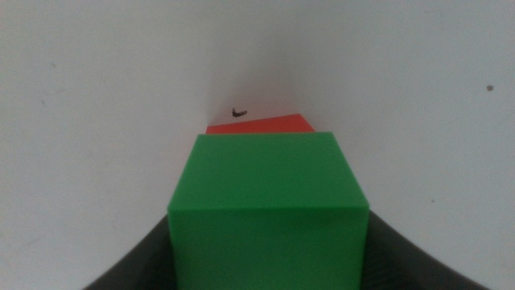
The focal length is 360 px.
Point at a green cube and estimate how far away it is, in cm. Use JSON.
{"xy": [269, 205], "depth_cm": 10.3}
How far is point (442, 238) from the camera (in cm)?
21.3
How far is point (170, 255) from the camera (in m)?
0.099
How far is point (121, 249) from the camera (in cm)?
20.1
